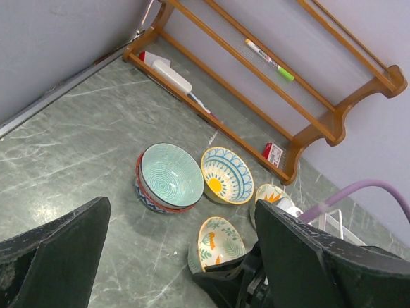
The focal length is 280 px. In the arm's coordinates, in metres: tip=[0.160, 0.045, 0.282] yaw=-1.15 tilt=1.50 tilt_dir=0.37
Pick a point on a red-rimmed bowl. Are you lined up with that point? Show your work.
Red-rimmed bowl: at (146, 201)
Where the gripper would land if lowered straight down: (70, 294)
Offset right in the picture: about 0.070 m
Offset up in the picture: about 0.131 m
Picture right, in the arm's axes = (cos(yaw), sin(yaw)) = (cos(-1.15), sin(-1.15)) = (0.408, -0.913)
Picture up, in the arm's axes = (-sin(yaw), cos(yaw)) = (0.913, 0.408)
Move = offset right * picture right + offset up * picture up = 0.070 * (0.408, -0.913) + 0.131 * (0.913, 0.408) = (0.148, -0.010) m
Goal = tip + move = (0.160, 0.045) + (0.148, -0.010) = (0.308, 0.035) m
Distance to move = sqrt(0.148^2 + (-0.010)^2) = 0.148 m
Lined up (within 0.02 m)? 0.148 >= 0.02, so no
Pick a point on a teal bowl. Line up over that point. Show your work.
Teal bowl: at (170, 175)
Where the gripper would land if lowered straight down: (70, 294)
Offset right in the picture: about 0.107 m
Offset up in the picture: about 0.190 m
Picture right, in the arm's axes = (cos(yaw), sin(yaw)) = (cos(-1.15), sin(-1.15)) = (0.408, -0.913)
Picture up, in the arm's axes = (-sin(yaw), cos(yaw)) = (0.913, 0.408)
Move = offset right * picture right + offset up * picture up = 0.107 * (0.408, -0.913) + 0.190 * (0.913, 0.408) = (0.217, -0.020) m
Goal = tip + move = (0.160, 0.045) + (0.217, -0.020) = (0.377, 0.025) m
Distance to move = sqrt(0.217^2 + (-0.020)^2) = 0.218 m
Lined up before moving (within 0.02 m)? 0.218 >= 0.02, so no
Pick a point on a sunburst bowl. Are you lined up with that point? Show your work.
Sunburst bowl: at (227, 175)
Where the gripper would land if lowered straight down: (70, 294)
Offset right in the picture: about 0.250 m
Offset up in the picture: about 0.254 m
Picture right, in the arm's axes = (cos(yaw), sin(yaw)) = (cos(-1.15), sin(-1.15)) = (0.408, -0.913)
Picture up, in the arm's axes = (-sin(yaw), cos(yaw)) = (0.913, 0.408)
Move = offset right * picture right + offset up * picture up = 0.250 * (0.408, -0.913) + 0.254 * (0.913, 0.408) = (0.334, -0.125) m
Goal = tip + move = (0.160, 0.045) + (0.334, -0.125) = (0.494, -0.080) m
Distance to move = sqrt(0.334^2 + (-0.125)^2) = 0.357 m
Lined up (within 0.02 m)? 0.357 >= 0.02, so no
